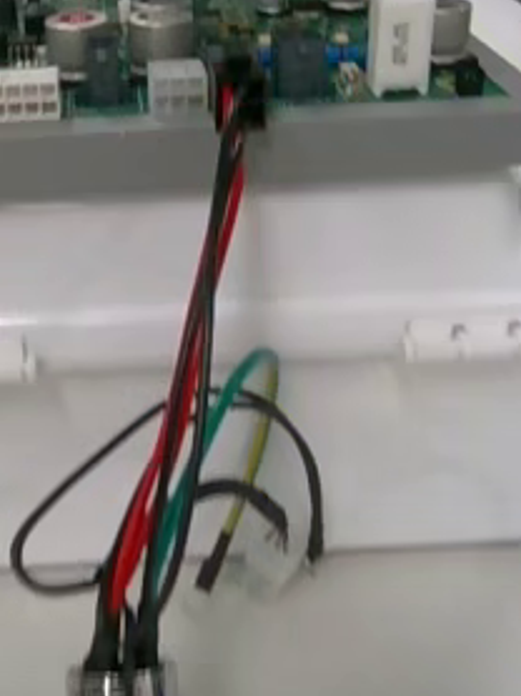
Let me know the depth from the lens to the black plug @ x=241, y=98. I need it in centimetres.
Roughly 23.3 centimetres from the viewpoint.
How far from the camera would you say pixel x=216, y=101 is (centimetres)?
I'd say 24.0 centimetres.
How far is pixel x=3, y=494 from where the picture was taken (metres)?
About 0.284 metres.
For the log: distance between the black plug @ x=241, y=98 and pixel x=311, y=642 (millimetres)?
159 millimetres
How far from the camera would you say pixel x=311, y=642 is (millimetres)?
The depth is 295 millimetres.
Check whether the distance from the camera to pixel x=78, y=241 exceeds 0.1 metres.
Yes
